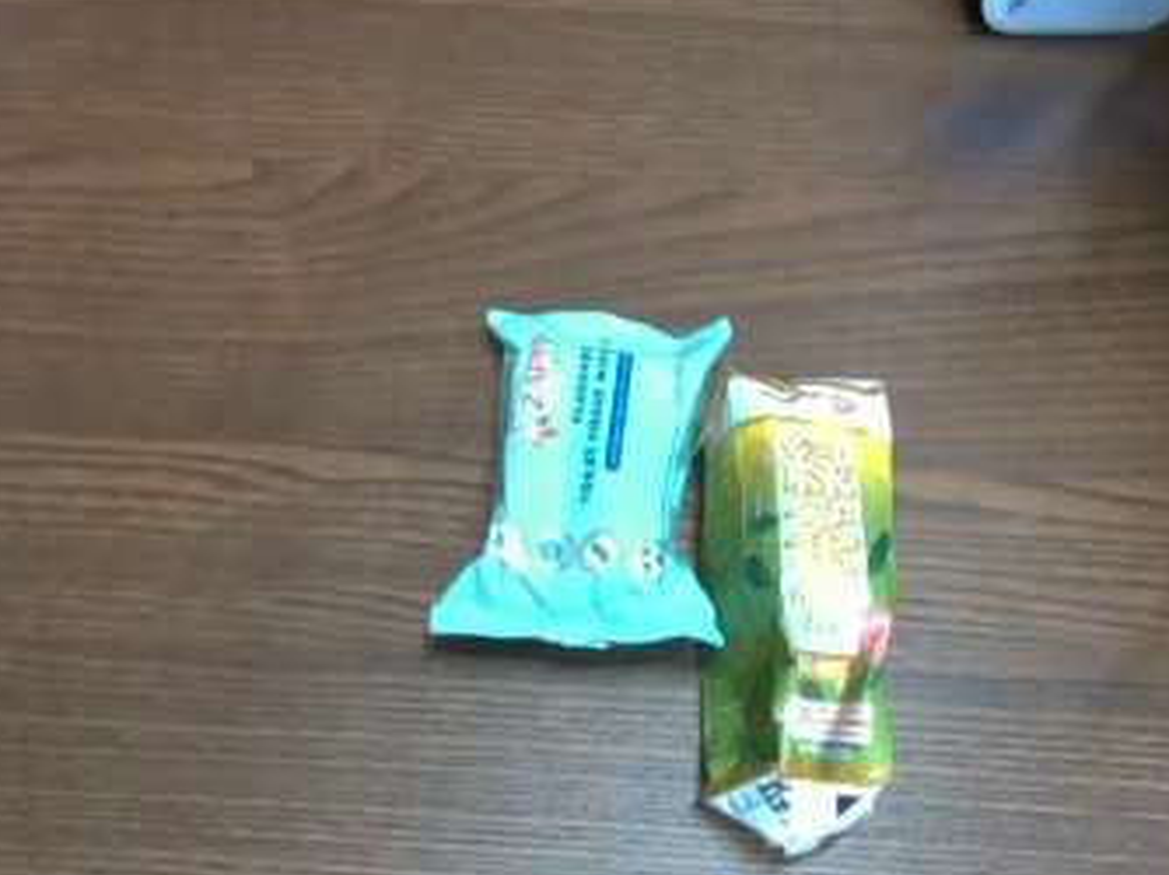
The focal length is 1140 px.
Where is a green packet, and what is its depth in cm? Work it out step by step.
Location: (792, 565)
Opposite edges: (798, 383), (798, 852)
Apparent size = 852 - 383 = 469 px
Real size ≈ 14.0 cm
Distance = focal length × real size / apparent size = 1140 × 14.0 / 469 = 34.0 cm
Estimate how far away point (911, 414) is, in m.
0.399
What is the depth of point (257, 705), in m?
0.350
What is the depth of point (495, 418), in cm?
39.2
